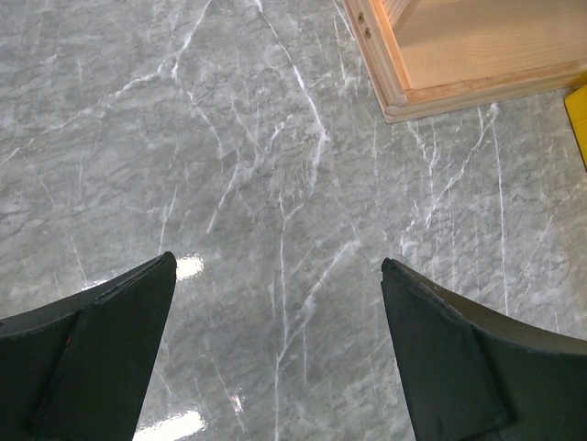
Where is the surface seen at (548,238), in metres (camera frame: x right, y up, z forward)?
(0.344, -0.021, 0.478)

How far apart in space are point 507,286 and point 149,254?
0.426 meters

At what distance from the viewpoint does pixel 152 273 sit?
0.411ft

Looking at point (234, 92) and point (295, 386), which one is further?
point (234, 92)

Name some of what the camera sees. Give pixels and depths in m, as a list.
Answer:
- marble table (275, 138): 0.411 m

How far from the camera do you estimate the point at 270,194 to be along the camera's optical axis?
396mm

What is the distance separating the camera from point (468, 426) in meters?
0.077

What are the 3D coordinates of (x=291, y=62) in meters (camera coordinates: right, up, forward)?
(-0.001, 0.194, 0.435)

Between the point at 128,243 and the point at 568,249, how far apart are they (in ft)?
1.811

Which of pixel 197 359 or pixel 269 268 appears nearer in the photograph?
pixel 197 359

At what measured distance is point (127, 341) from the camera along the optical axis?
0.107 meters

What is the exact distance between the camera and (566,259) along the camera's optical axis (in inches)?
18.84

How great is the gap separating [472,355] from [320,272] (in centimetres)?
32.0

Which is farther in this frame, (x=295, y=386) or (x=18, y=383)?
(x=295, y=386)

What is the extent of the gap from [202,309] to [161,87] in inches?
9.50

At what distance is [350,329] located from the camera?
388mm

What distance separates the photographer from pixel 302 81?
43.4 cm

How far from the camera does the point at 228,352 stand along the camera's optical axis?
13.95 inches
